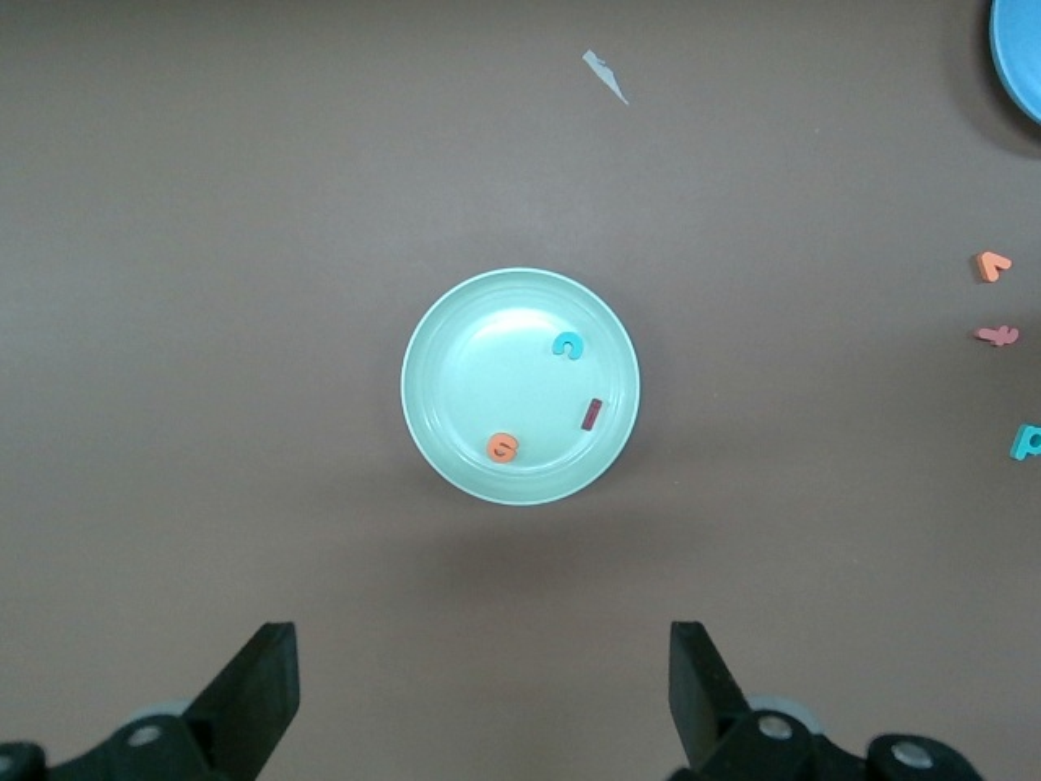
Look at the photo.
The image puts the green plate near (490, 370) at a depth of 54.1 cm.
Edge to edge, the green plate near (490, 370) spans 19.6 cm.
